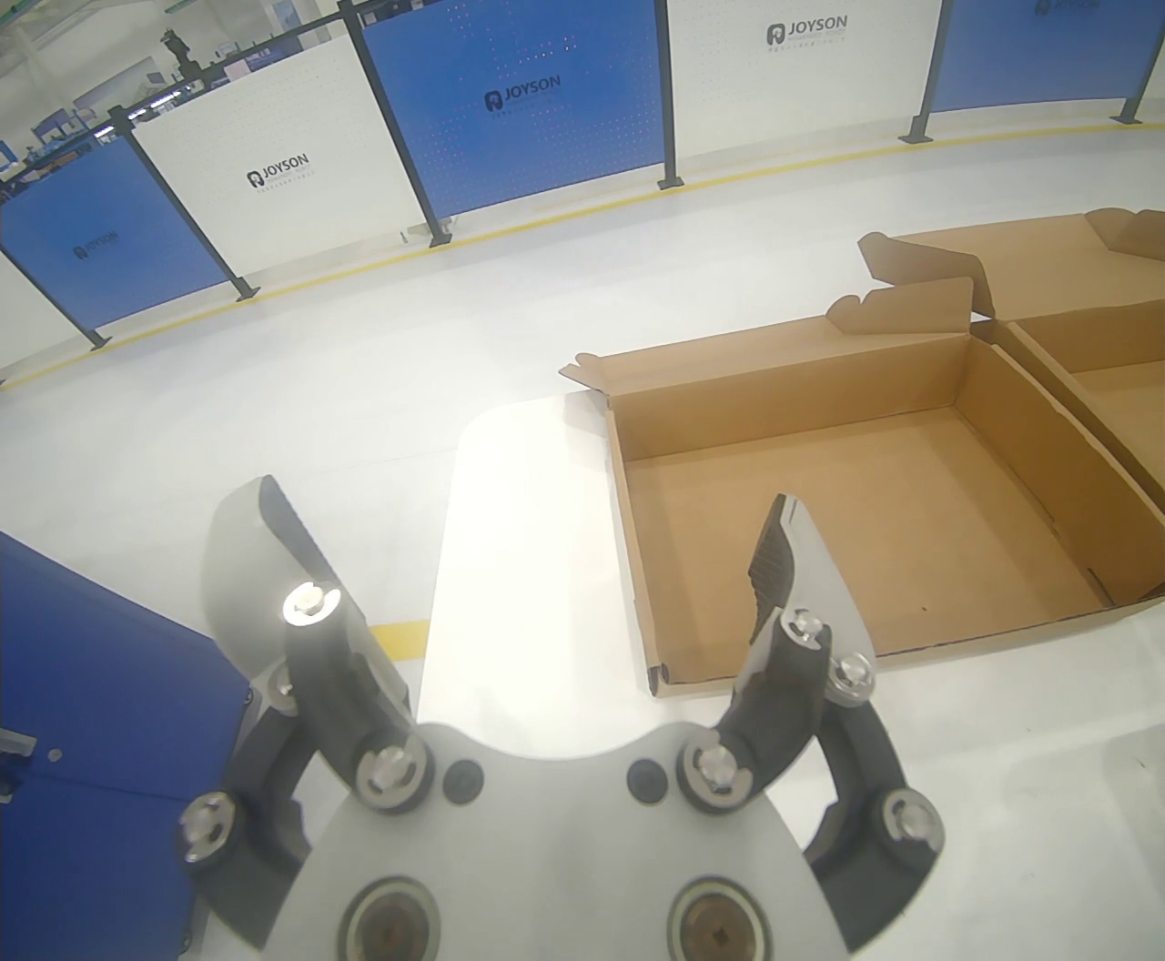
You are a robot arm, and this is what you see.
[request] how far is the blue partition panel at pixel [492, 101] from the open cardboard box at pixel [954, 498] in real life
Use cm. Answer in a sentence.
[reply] The distance separating the open cardboard box at pixel [954, 498] and the blue partition panel at pixel [492, 101] is roughly 291.8cm.
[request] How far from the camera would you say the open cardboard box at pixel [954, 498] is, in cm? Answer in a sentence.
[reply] The distance between the lens and the open cardboard box at pixel [954, 498] is 32.2cm.
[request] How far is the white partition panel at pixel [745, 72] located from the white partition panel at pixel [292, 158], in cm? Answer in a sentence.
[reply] The direct distance between the white partition panel at pixel [745, 72] and the white partition panel at pixel [292, 158] works out to 258.8cm.
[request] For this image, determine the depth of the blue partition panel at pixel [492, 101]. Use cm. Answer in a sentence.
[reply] From the lens, the blue partition panel at pixel [492, 101] is about 225.7cm away.
